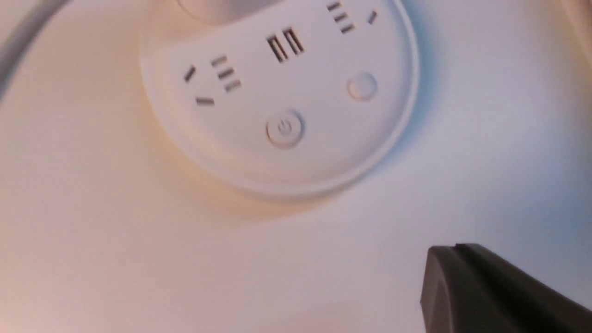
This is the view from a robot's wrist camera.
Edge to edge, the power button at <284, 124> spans 0.6 inches.
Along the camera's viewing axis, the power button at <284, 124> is 7.4 inches out.
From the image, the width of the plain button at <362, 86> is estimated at 0.6 inches.
